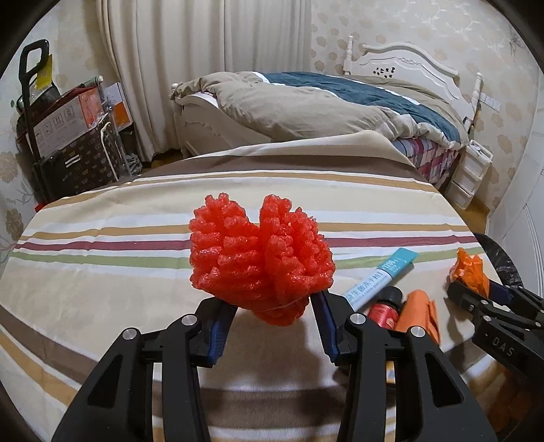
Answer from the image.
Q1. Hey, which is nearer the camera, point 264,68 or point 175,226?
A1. point 175,226

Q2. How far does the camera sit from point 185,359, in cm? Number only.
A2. 5.4

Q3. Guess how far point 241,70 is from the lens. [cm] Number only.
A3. 150.4

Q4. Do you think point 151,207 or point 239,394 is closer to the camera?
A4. point 239,394

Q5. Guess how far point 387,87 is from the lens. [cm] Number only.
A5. 133.5

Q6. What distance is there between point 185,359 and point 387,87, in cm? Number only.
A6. 210.6

